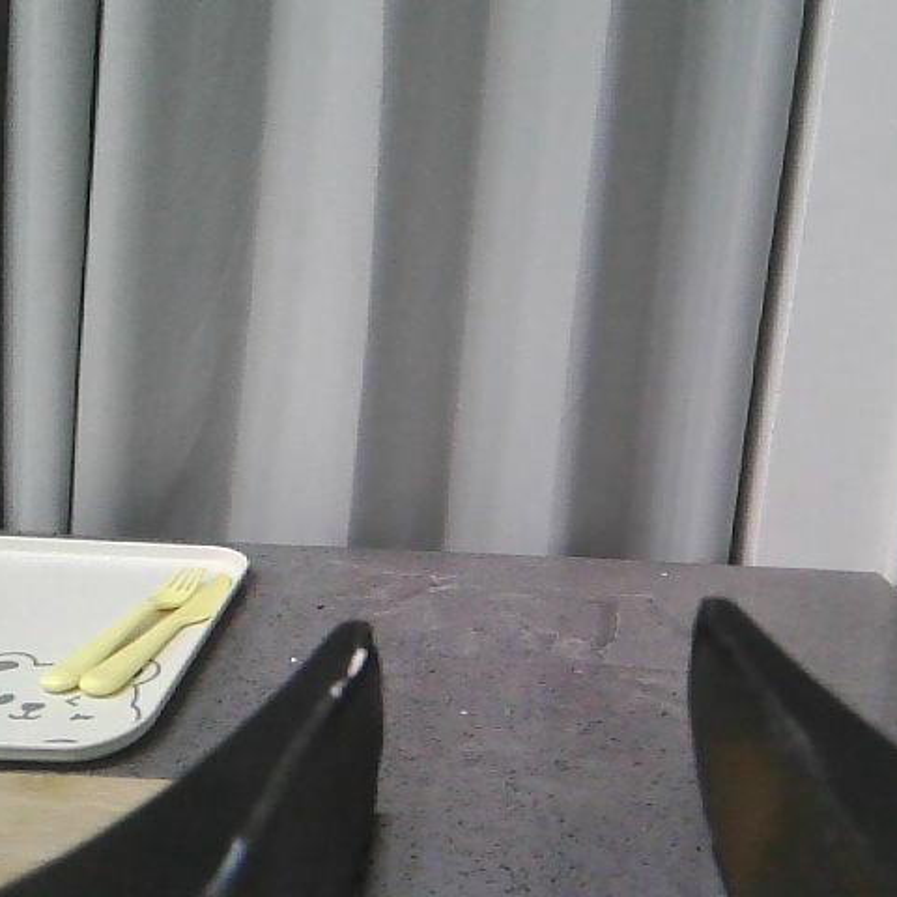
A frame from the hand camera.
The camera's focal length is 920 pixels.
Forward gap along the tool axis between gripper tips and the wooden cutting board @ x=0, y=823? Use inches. 7.9 in
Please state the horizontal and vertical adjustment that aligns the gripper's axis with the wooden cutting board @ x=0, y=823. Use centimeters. 22.1 cm left / 21.7 cm down
